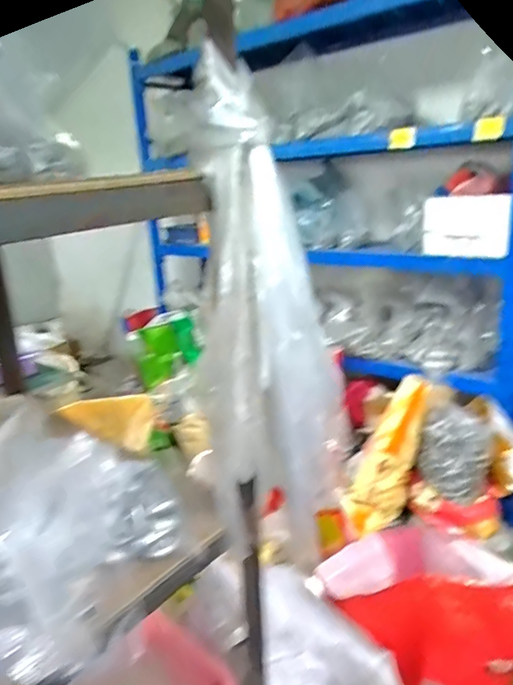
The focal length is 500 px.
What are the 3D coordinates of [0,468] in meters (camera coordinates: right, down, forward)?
(-0.243, 0.120, 0.472)

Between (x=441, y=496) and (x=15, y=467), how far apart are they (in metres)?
1.63

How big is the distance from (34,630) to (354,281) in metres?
1.87

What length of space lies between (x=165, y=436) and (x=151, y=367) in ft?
1.15

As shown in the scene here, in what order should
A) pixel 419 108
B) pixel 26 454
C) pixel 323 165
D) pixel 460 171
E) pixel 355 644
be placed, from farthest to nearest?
pixel 323 165, pixel 419 108, pixel 460 171, pixel 355 644, pixel 26 454

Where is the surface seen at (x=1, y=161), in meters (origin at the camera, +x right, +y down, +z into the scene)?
(-0.189, -0.134, 0.368)

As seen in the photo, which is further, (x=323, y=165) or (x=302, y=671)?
(x=323, y=165)

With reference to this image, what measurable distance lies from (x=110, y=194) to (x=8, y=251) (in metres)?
1.35

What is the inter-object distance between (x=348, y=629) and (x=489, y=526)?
1.23 m

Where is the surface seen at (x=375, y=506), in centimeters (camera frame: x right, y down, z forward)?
(44.2, 60.9, 184.7)

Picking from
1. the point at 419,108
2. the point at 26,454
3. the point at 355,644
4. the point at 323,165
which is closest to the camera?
the point at 26,454

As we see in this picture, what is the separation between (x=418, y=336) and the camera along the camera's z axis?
199.1cm

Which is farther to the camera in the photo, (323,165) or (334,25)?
(323,165)

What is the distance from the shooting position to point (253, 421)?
489mm

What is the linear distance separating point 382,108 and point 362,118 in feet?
0.27

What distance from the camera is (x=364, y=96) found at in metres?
1.87

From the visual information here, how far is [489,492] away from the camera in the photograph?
1.73m

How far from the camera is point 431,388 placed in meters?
1.71

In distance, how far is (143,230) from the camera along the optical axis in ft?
7.95

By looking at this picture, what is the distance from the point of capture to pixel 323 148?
6.416ft

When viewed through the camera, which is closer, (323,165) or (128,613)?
(128,613)

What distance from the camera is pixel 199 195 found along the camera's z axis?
452 millimetres

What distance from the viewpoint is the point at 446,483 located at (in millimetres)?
1754
